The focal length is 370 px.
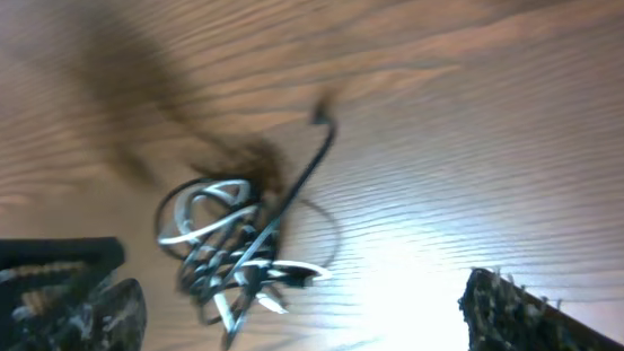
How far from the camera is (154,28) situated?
0.306 meters

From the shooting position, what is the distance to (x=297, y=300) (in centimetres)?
31.0

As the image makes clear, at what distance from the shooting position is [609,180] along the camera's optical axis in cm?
22.6

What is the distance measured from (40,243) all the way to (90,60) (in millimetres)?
214

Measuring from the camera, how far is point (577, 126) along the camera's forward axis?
226mm

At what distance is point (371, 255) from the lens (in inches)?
11.11

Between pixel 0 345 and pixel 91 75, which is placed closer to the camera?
pixel 0 345

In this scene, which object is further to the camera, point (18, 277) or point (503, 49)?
point (503, 49)

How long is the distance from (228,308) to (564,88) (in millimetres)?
305

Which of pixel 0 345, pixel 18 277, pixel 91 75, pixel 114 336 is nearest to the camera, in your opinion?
pixel 114 336

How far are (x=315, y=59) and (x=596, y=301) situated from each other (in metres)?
0.246

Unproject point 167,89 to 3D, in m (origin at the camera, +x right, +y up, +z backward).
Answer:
(-0.126, 0.075, -0.313)

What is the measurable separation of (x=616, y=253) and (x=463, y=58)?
0.153 metres

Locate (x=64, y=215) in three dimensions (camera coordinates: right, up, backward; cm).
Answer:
(-27.0, -4.3, -38.4)

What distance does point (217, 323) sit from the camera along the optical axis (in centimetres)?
34.4

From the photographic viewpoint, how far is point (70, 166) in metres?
0.368

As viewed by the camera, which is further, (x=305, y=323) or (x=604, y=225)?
(x=305, y=323)

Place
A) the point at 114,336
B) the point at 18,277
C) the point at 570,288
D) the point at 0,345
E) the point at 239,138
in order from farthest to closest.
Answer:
the point at 239,138
the point at 570,288
the point at 18,277
the point at 0,345
the point at 114,336

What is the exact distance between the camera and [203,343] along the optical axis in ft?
1.161

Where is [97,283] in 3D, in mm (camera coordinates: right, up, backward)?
(-124, -62, -203)

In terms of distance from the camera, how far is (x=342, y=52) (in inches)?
10.28

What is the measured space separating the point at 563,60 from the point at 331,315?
0.790 ft

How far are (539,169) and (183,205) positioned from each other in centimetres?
28.0
